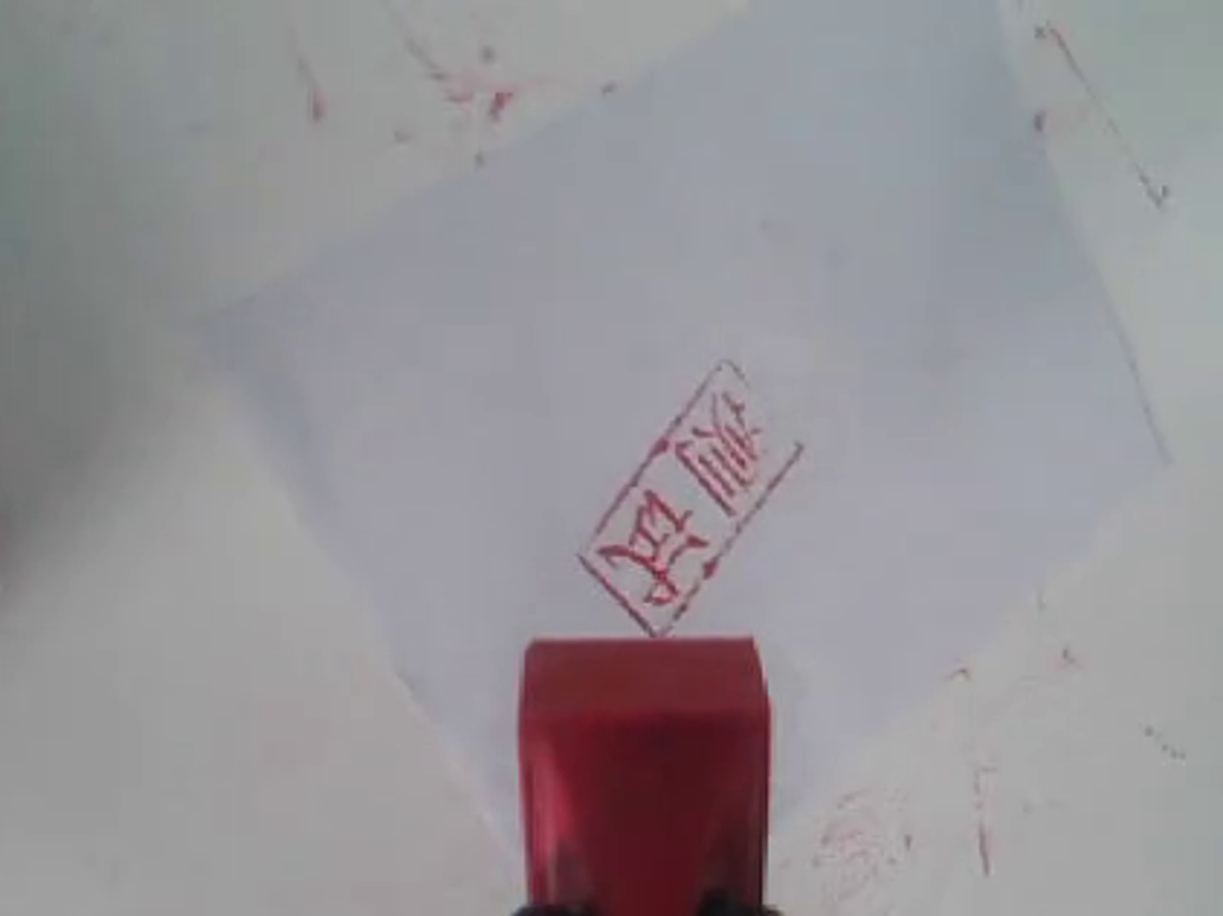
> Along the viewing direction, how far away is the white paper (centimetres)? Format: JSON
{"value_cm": 21.7}
